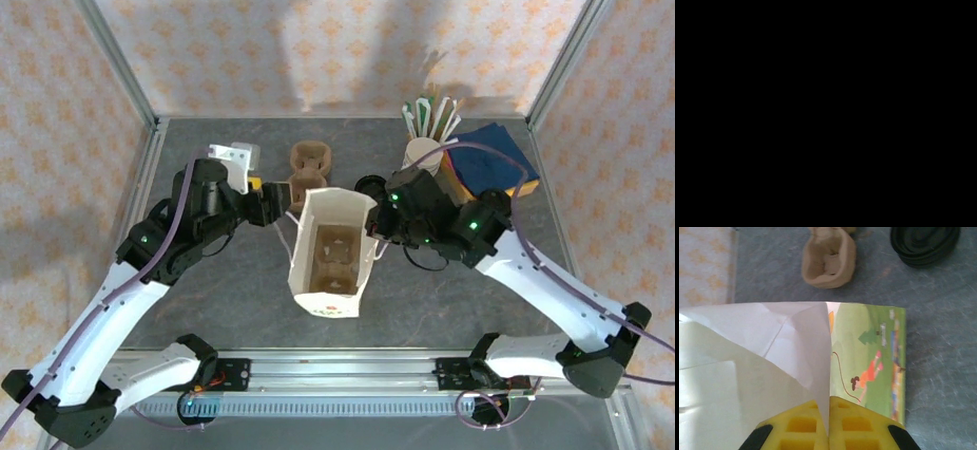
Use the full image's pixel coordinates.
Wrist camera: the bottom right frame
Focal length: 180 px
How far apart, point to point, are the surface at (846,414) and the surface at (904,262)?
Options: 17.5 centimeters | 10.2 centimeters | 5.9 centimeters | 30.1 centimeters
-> 30.1 centimeters
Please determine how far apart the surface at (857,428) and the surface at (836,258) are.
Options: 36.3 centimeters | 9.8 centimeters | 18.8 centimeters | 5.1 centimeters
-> 36.3 centimeters
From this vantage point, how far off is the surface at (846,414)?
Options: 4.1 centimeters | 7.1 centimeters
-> 7.1 centimeters
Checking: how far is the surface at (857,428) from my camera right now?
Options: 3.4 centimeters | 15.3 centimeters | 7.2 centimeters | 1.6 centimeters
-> 7.2 centimeters
